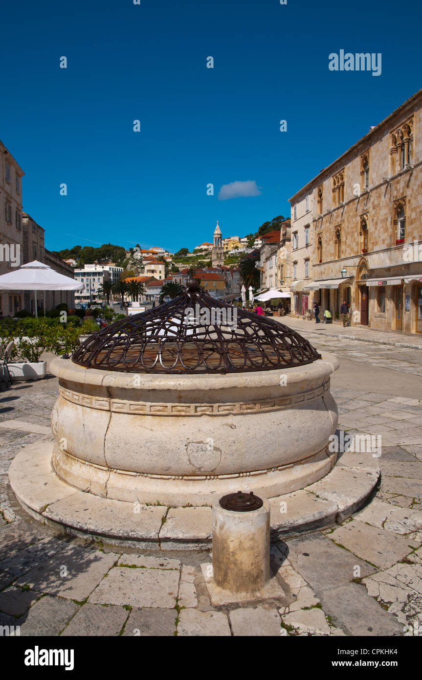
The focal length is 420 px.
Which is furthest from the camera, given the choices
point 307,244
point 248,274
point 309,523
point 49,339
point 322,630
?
point 248,274

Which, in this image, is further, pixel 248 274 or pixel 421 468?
pixel 248 274

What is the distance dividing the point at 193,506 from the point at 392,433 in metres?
3.59

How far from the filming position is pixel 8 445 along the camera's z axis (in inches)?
217

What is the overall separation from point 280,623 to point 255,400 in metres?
1.56

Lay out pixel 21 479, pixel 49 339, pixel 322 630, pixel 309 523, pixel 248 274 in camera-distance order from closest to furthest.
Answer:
pixel 322 630
pixel 309 523
pixel 21 479
pixel 49 339
pixel 248 274

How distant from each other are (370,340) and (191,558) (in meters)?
16.3

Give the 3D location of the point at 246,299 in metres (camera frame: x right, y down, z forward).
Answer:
(4.13, -4.66, 48.56)

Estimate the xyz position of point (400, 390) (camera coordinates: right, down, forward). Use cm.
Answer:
(385, 102, 852)

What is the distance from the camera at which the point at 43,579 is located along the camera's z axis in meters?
2.79

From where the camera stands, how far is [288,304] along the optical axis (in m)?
44.4

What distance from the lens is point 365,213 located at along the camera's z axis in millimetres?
23844

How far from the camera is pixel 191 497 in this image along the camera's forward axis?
3.39 metres

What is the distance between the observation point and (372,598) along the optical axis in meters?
2.58

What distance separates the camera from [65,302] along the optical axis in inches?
2024

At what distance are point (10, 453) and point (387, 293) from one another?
20.1 m

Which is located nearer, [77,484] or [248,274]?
[77,484]

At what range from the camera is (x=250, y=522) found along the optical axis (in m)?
2.59

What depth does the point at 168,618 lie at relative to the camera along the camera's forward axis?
2.41m

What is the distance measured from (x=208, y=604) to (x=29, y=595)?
114 centimetres

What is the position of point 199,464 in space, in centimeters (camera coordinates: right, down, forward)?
(-9, 101, 339)

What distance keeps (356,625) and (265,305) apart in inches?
1769

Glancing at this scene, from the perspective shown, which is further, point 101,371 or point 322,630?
point 101,371
